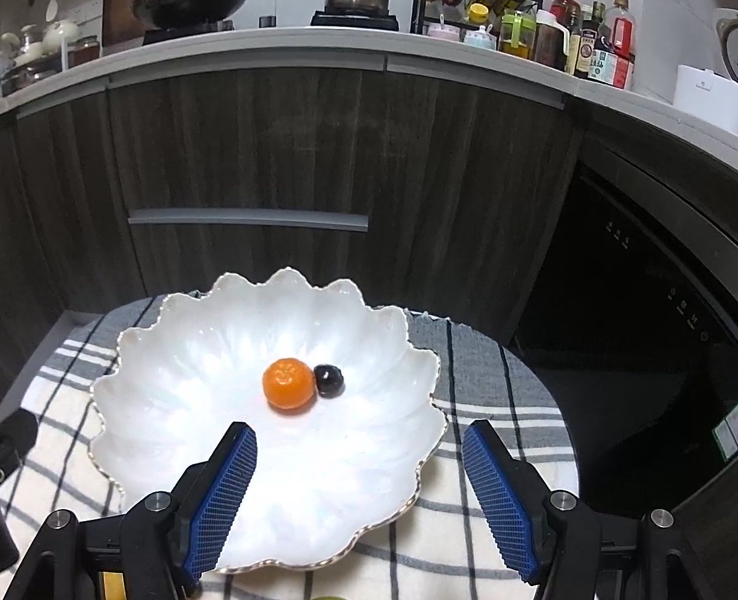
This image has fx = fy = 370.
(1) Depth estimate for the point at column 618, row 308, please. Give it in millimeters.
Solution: I'd estimate 495 mm.
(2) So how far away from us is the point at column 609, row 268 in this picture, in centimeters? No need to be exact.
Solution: It's 53 cm away.
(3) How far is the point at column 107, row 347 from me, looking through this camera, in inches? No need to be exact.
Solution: Close to 14 in.
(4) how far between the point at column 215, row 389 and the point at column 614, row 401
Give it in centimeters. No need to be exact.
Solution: approx 56 cm
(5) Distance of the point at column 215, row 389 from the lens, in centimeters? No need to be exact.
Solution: About 33 cm.
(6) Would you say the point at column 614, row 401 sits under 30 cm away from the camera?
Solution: no
